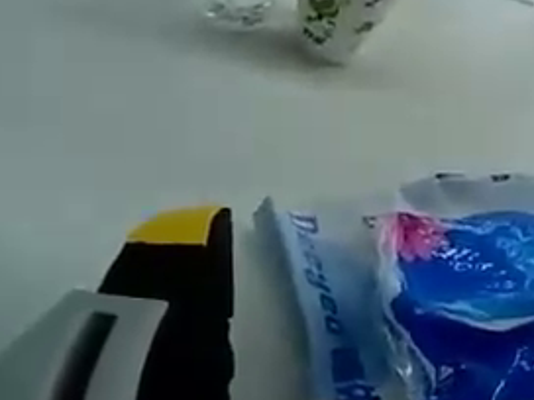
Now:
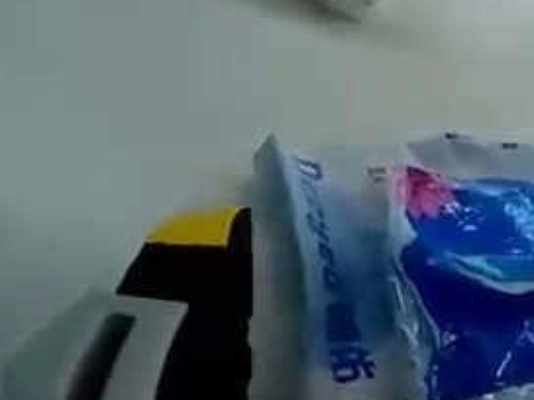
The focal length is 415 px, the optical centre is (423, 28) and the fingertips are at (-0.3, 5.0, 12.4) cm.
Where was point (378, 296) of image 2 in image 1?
[377, 339]
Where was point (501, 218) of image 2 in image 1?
[492, 254]
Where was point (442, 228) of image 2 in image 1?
[435, 270]
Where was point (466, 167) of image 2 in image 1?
[457, 205]
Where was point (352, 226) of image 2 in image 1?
[351, 274]
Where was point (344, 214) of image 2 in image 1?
[342, 264]
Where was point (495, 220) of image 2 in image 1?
[486, 257]
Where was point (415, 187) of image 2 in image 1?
[406, 232]
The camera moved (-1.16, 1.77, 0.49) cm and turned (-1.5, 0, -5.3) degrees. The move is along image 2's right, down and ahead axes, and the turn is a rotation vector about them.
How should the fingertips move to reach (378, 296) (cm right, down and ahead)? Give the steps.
Same point in image 1: (377, 339)
Lens distortion: too large to triangulate
Depth by eye: about 11.0 cm
Right of the camera: about -1.4 cm
Down from the camera: about 8.4 cm
Offset = (right, down, depth) - fingertips = (-1.4, 8.4, 11.0) - (-0.3, 5.0, 12.4) = (-1.1, 3.4, -1.4) cm
Would closing now pinch that exact spot? no
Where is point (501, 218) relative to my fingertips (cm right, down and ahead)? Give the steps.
Same point in image 1: (492, 254)
Lens distortion: large, but it has little effect on this depth
Without the rotation = (492, 254) rotated by (1.5, 0, 5.3) degrees = (471, 245)
Parallax in x = 471 - 501 = -30 px
Pixels from centre = 471 - 423 = 48 px
Depth = (focal length * move right - pixels from centre * move ahead) / parallax = (415 * (-1.16) - 48 * 0.49) / (-30) = (-481.4 - 23.52) / (-30) = -504.92 / (-30) = 16.8 cm
Right of the camera: about 3.5 cm
Down from the camera: about 8.4 cm
Offset = (right, down, depth) - fingertips = (3.5, 8.4, 16.8) - (-0.3, 5.0, 12.4) = (3.8, 3.4, 4.4) cm
Would closing now pinch that exact spot? no
